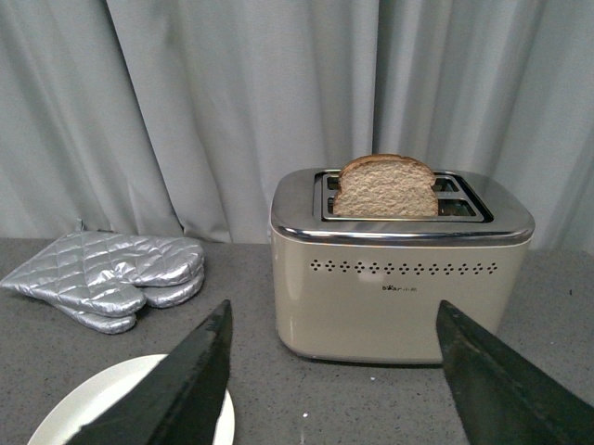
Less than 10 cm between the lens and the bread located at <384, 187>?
No.
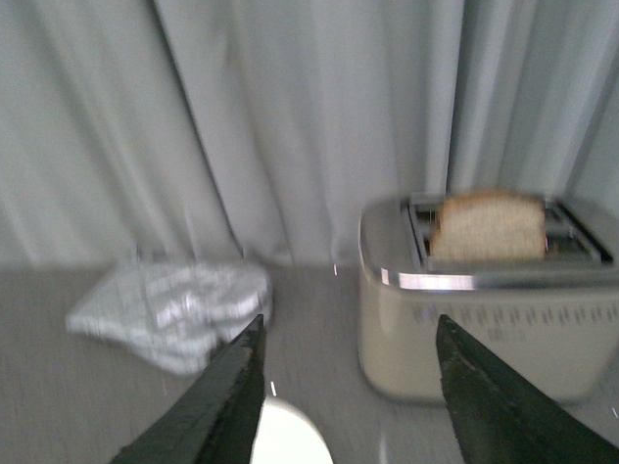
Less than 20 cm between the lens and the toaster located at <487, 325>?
No.
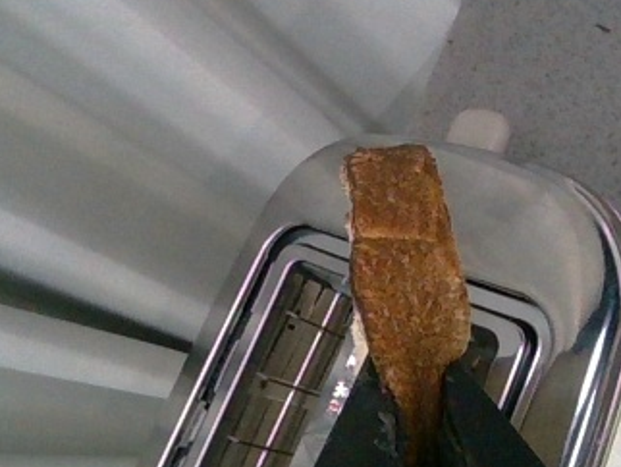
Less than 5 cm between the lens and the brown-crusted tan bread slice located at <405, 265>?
No.
